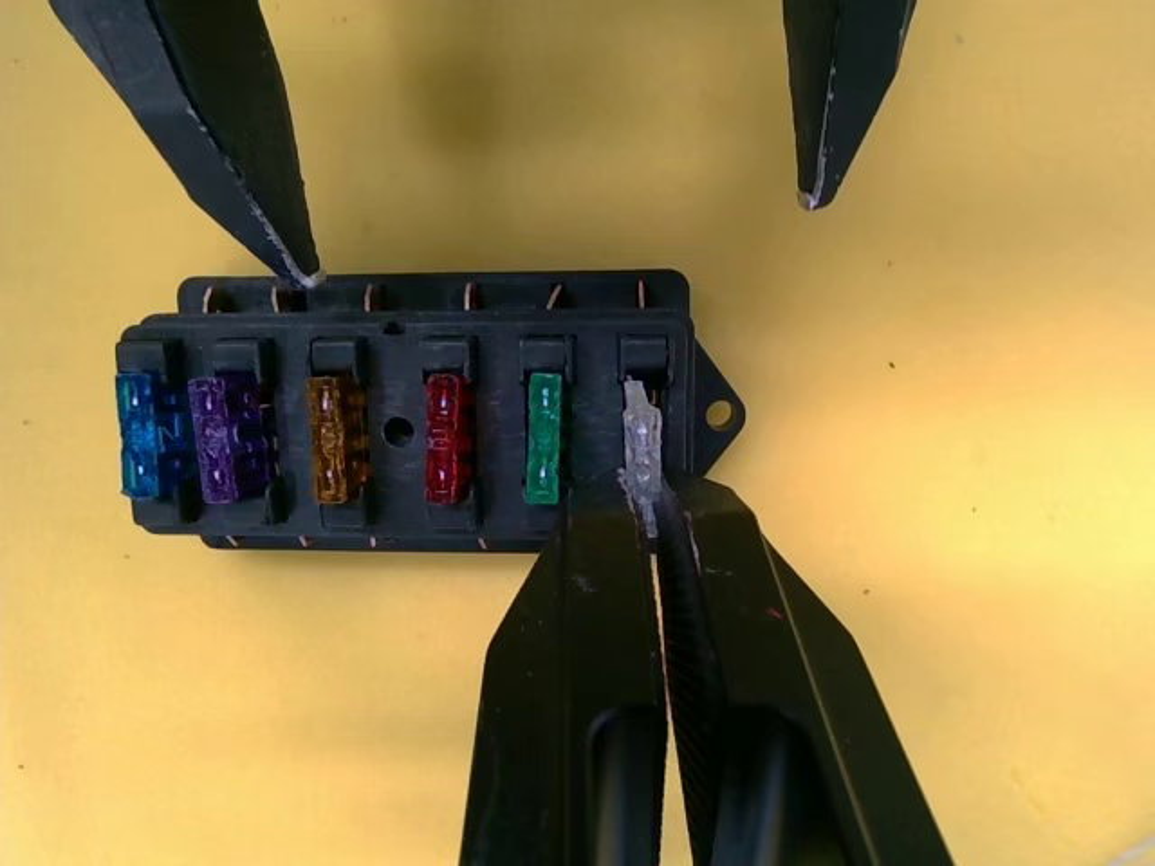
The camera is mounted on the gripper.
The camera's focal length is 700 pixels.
<question>A sideways reach starts at the red fuse at column 446, row 388 and ends at the purple fuse at column 235, row 450. Which image direction is that, right or left?</question>
<answer>Left</answer>
<question>In a mirror-image copy of this photo, is the purple fuse at column 235, row 450 to the left or right of the green fuse at column 544, row 455?</question>
<answer>Right</answer>
<question>If I tell you to grab whichever is farther left in the image, which do you take, the blue fuse at column 157, row 464 or the green fuse at column 544, row 455?</question>
<answer>The blue fuse</answer>
<question>If the blue fuse at column 157, row 464 were turned to face away from the red fuse at column 446, row 388, which way would it face in the image, left or right?</question>
<answer>Left</answer>
